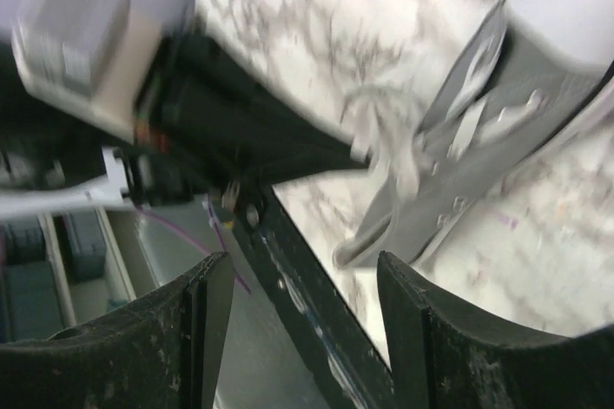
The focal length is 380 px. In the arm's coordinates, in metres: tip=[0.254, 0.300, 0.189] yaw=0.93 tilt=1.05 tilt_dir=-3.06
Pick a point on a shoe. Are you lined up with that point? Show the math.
Shoe: at (557, 56)
Where the gripper would land if lowered straight down: (504, 208)
Offset right in the image ~ 0.041 m
Offset up in the image ~ 0.088 m
Image right, in the arm's axes = (cos(yaw), sin(yaw)) = (cos(0.93), sin(0.93)) = (0.598, 0.802)
Image up, in the arm's axes = (-sin(yaw), cos(yaw)) = (-0.802, 0.598)
Move = offset right * image right + offset up * image up = 0.041 * (0.598, 0.802) + 0.088 * (-0.802, 0.598) = (-0.046, 0.086) m
Target = tip + move = (0.254, 0.300) + (-0.046, 0.086) = (0.208, 0.386) m
Distance to move = sqrt((-0.046)**2 + 0.086**2) = 0.098 m
Lined up (within 0.02 m)? 0.098 >= 0.02, so no
